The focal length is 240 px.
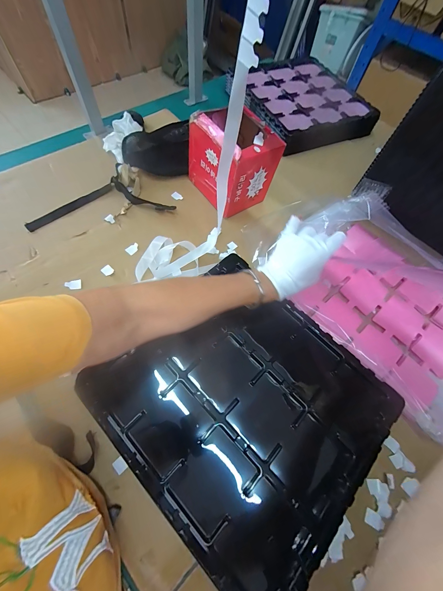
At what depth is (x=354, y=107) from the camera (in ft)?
2.20

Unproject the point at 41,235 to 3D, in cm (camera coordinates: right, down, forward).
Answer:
(-35.7, -11.8, 47.6)

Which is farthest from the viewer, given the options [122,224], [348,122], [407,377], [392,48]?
[392,48]

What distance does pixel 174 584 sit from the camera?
0.948 ft

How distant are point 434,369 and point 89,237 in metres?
0.68

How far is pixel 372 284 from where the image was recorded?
0.48 meters

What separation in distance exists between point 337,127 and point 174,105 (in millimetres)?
474

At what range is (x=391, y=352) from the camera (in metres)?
0.42

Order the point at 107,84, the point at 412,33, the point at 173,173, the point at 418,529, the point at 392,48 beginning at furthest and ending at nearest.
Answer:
the point at 107,84 > the point at 392,48 > the point at 412,33 > the point at 173,173 > the point at 418,529

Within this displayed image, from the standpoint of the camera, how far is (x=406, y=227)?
1.761 feet

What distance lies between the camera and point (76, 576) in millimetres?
186

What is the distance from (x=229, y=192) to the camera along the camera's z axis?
473 mm

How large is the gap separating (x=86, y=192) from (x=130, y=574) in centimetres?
64.4

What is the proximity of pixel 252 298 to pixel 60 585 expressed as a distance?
314 mm

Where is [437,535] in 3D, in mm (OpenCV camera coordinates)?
(151, 168, 169)

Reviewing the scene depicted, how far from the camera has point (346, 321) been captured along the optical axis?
45.2cm

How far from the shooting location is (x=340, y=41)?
52.84 inches

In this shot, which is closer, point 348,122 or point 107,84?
point 348,122

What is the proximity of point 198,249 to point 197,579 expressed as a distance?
469 mm

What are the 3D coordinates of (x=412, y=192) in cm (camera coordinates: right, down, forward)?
(39.4, -21.3, 49.7)

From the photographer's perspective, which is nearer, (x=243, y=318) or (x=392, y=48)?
(x=243, y=318)

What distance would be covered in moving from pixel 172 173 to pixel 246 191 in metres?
0.20

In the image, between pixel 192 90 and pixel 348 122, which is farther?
pixel 192 90
